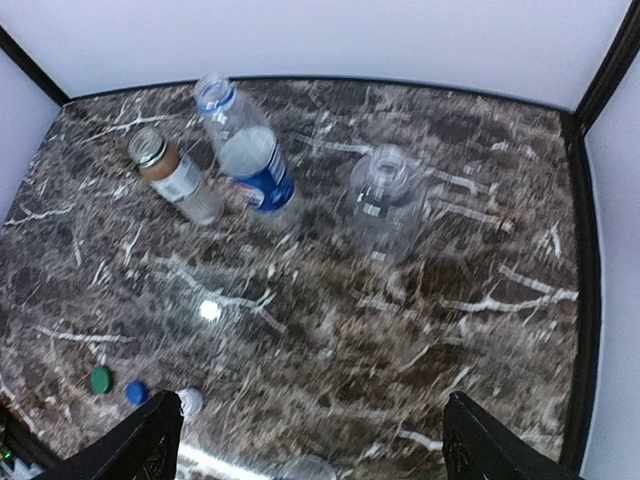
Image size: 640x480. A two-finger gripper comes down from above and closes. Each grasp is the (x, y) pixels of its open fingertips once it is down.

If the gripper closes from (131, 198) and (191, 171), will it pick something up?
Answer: No

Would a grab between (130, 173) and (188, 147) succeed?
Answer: Yes

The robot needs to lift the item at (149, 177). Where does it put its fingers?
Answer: [[136, 182], [179, 139]]

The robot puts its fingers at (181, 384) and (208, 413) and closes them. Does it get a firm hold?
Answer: Yes

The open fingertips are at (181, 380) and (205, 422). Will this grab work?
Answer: Yes

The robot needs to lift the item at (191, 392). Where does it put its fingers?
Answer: [[183, 402], [207, 401]]

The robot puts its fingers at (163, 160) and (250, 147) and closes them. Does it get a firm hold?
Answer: No

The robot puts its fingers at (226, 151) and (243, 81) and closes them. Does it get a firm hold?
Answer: Yes

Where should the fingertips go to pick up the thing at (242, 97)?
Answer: [[185, 124], [270, 114]]

